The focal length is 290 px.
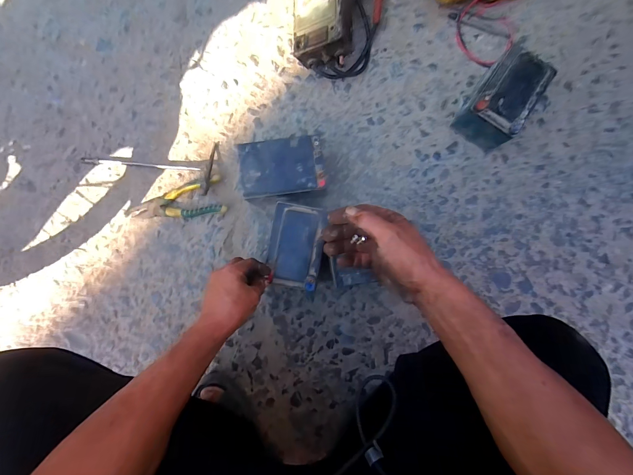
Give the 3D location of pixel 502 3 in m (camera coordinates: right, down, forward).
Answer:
(0.391, -0.491, 0.606)

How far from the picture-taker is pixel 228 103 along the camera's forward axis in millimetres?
610

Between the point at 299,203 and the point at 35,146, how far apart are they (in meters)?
0.573

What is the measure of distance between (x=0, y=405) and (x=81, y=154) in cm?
49.7

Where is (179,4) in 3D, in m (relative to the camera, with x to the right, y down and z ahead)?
(-0.293, -0.499, 0.619)

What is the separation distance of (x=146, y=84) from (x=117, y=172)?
195 mm

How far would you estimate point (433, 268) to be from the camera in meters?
0.286

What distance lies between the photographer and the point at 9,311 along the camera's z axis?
23.78 inches

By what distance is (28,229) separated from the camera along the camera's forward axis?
609mm

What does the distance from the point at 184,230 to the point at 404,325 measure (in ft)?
1.628

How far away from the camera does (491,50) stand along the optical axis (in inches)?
24.14

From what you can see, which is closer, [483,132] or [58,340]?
[483,132]

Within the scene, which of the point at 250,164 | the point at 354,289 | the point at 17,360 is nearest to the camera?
the point at 17,360

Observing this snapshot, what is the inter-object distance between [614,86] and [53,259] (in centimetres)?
124.1

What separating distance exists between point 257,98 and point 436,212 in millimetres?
446

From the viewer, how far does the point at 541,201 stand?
61.2 centimetres

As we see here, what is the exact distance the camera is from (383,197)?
59.4 centimetres

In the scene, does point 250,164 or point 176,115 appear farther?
point 176,115

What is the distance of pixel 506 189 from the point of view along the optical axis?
600 mm

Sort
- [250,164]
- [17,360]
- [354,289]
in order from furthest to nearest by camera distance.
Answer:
[354,289], [250,164], [17,360]

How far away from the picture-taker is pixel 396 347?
596 mm

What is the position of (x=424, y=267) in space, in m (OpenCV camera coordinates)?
(0.107, 0.029, 0.286)

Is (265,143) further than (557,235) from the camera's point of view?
No
